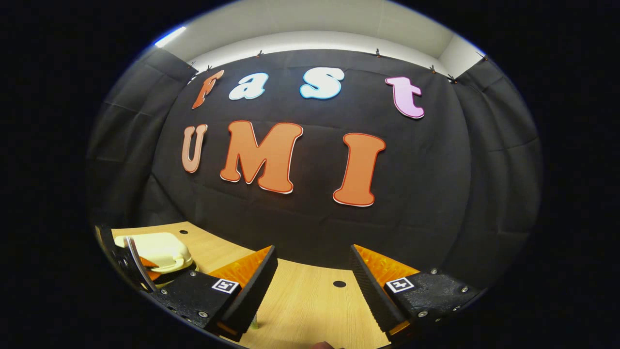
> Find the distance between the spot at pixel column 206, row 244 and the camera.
From the viewpoint of this photo, the spot at pixel column 206, row 244 is 577 mm away.
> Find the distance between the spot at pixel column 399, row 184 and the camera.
From the viewpoint of this photo, the spot at pixel column 399, row 184 is 520 mm away.
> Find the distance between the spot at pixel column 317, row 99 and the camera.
From the viewpoint of this photo, the spot at pixel column 317, row 99 is 565 mm away.
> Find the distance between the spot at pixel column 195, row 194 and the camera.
From the viewpoint of this photo, the spot at pixel column 195, row 194 is 685 mm away.
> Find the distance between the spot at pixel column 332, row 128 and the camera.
From the viewpoint of this photo, the spot at pixel column 332, row 128 is 556 mm away.
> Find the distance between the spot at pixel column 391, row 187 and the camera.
From the viewpoint of this photo, the spot at pixel column 391, row 187 is 526 mm away.
